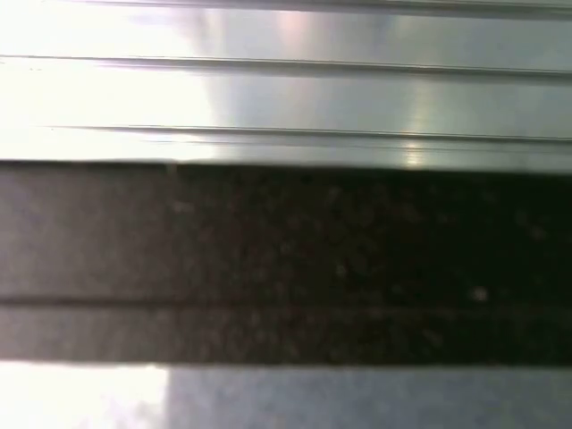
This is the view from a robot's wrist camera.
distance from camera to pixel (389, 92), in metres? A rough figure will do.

0.20 m

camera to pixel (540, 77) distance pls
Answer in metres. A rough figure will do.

0.21 m

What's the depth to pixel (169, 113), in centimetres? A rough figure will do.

20 cm

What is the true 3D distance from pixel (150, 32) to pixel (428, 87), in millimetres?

165 mm

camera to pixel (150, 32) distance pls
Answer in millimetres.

203 mm

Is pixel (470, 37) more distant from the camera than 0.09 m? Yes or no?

yes

